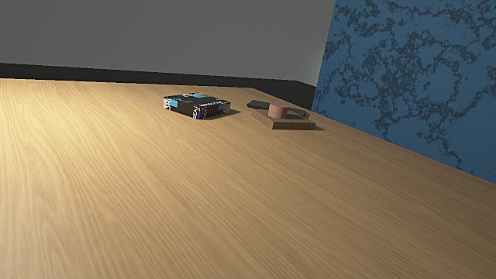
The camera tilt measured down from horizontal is 18°.
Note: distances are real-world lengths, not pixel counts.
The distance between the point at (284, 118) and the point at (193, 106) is 20.0 cm.
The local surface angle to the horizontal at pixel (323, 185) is 0°.
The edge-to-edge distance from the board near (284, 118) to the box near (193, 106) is 5.2 cm.
